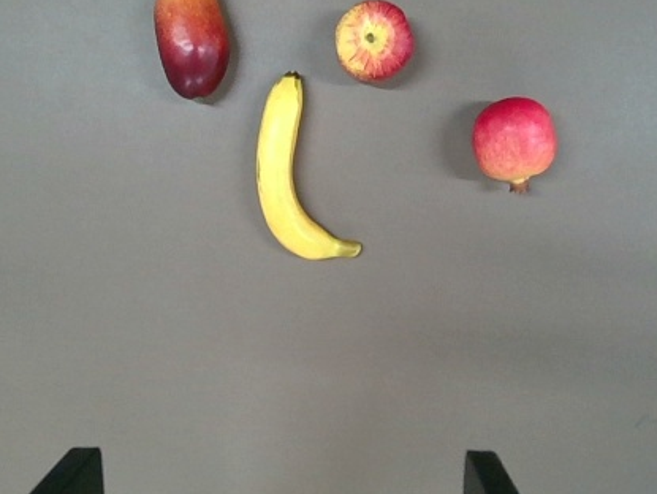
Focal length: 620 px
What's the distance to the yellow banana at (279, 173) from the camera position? 59.9cm
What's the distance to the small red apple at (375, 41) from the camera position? 54.6cm
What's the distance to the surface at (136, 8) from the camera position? 61.0cm
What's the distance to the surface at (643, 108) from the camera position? 60.0cm
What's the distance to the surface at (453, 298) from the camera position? 64.3cm
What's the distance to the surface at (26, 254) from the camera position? 66.1cm
